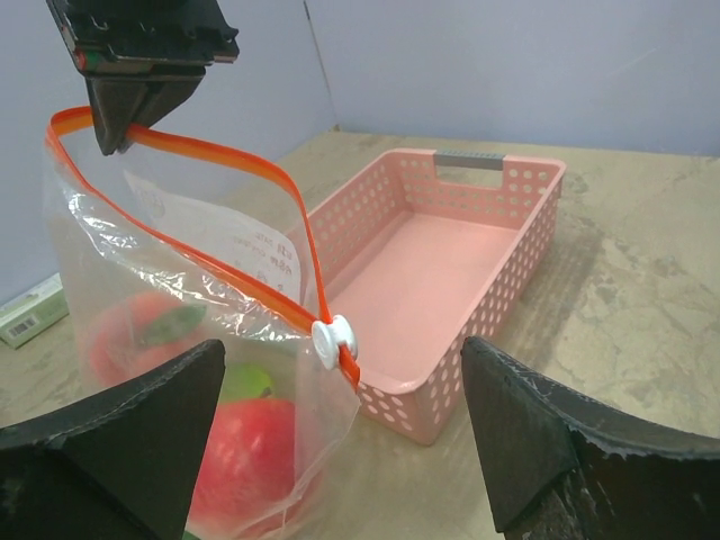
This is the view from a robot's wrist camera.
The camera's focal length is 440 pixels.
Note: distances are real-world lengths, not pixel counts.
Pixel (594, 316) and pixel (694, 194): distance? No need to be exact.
Approx. 22 centimetres
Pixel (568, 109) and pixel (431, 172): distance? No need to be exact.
Approx. 27 centimetres
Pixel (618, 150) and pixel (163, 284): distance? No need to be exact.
Approx. 63 centimetres
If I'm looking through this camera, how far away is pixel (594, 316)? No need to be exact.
Approx. 37 centimetres
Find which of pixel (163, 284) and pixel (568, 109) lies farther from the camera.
Pixel (568, 109)
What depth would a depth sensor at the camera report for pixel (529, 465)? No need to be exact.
Approx. 9 centimetres
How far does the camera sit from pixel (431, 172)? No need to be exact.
Approx. 50 centimetres
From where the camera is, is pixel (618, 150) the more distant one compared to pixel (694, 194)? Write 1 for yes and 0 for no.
1
